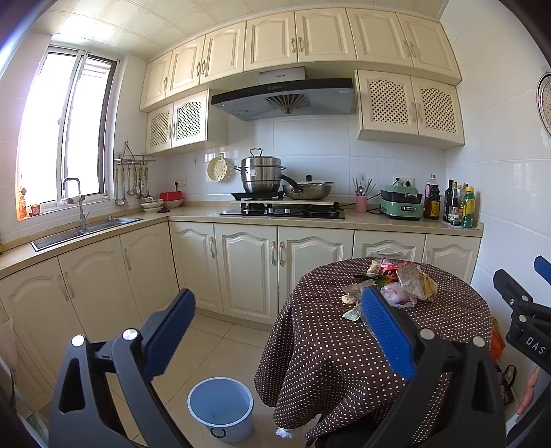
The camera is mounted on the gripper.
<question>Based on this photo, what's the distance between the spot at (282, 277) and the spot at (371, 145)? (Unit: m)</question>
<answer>1.134</answer>
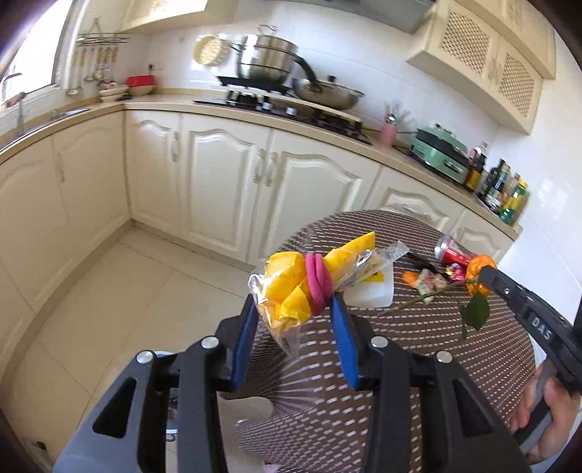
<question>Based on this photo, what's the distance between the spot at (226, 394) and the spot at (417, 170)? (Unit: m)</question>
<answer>0.906</answer>
